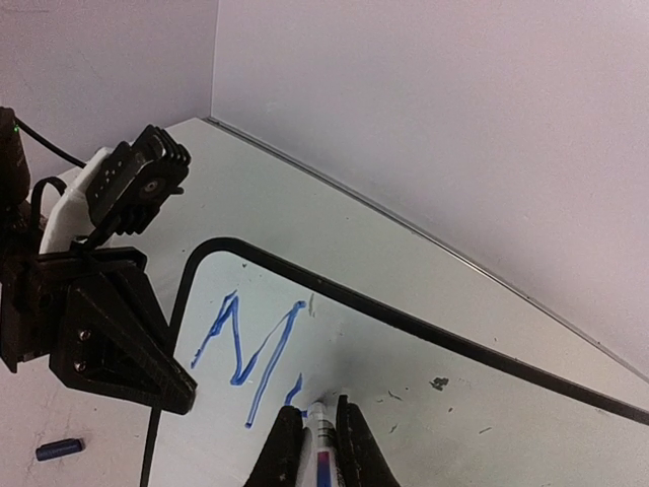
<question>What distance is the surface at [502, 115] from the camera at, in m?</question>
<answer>Approx. 0.377 meters</answer>
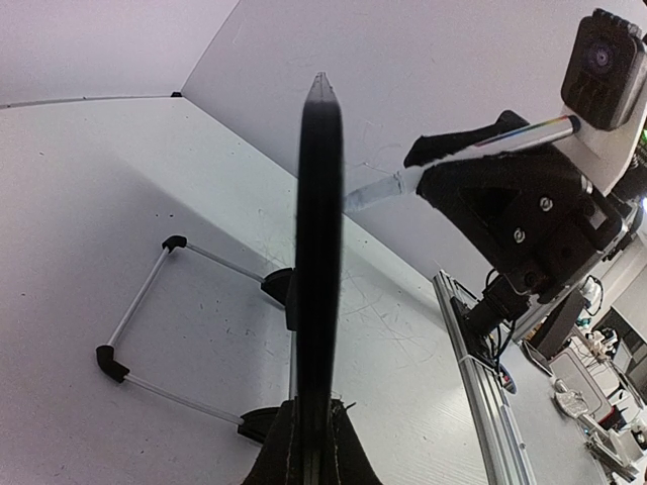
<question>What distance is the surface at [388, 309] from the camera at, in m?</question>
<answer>Approx. 0.503 meters</answer>
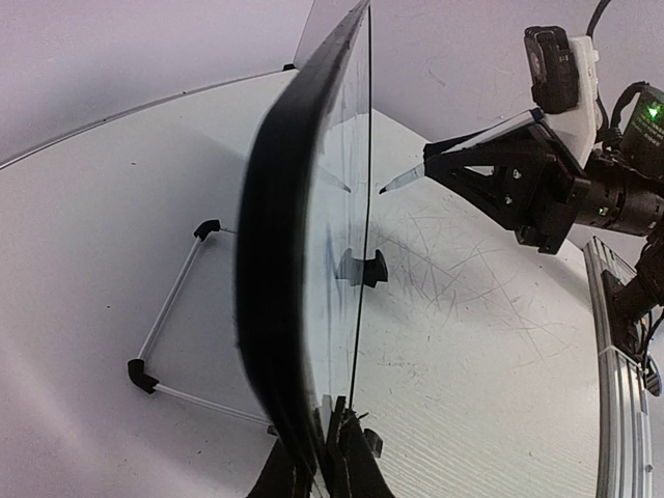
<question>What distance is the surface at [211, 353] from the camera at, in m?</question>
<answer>Approx. 0.234 meters</answer>
